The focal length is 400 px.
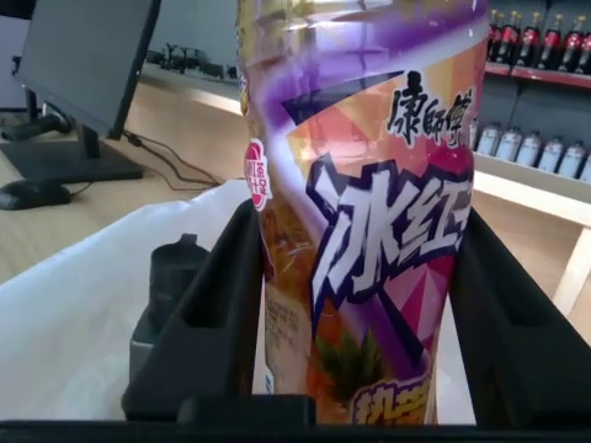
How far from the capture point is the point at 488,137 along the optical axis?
1.593 m

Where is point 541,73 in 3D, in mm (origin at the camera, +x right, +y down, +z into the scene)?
(958, -579, 1491)

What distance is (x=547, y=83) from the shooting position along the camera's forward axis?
1.584 metres

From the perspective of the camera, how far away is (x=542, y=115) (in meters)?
1.624

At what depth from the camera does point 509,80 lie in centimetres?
167.6

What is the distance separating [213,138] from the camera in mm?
639

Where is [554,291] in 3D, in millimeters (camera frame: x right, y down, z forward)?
(245, 66, 361)

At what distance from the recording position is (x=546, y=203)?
1.122ft

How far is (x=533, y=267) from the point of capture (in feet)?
1.252

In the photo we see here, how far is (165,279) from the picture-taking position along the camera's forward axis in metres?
0.200

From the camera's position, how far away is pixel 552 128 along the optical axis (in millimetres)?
1610
